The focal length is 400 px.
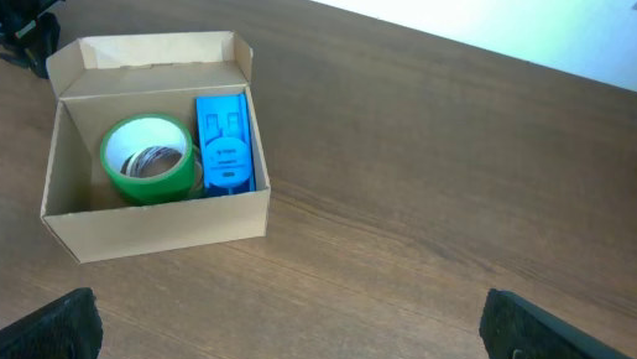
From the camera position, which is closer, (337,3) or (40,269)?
(40,269)

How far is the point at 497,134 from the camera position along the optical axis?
0.595 m

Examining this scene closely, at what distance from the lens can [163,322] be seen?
1.245 feet

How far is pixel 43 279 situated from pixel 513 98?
0.675 meters

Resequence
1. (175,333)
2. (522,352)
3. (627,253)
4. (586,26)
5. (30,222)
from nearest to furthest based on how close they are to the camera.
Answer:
(522,352), (175,333), (30,222), (627,253), (586,26)

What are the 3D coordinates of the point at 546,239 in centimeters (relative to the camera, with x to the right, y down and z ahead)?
(27.6, 7.2, 50.6)

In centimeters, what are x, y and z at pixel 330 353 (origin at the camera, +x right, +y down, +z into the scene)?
(1.1, 16.6, 39.2)

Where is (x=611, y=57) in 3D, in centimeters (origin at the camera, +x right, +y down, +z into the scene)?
(47.7, -19.9, 67.0)

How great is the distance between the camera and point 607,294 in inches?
18.87

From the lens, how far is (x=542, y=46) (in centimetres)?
68.2

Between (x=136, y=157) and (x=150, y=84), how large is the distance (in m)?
0.087

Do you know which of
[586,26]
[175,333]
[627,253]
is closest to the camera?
[175,333]

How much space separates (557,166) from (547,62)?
232mm

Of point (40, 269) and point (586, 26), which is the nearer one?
point (40, 269)

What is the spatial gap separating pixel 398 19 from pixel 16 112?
605 millimetres

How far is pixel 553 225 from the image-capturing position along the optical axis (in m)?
0.520

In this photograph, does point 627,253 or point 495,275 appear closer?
point 495,275

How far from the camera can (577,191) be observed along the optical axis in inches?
21.98

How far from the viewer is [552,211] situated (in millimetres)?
532

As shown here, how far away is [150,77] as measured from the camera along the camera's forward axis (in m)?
0.421

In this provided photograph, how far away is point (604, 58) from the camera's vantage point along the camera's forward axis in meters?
0.675

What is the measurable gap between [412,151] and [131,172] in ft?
1.165

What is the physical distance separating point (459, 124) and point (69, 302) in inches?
22.96
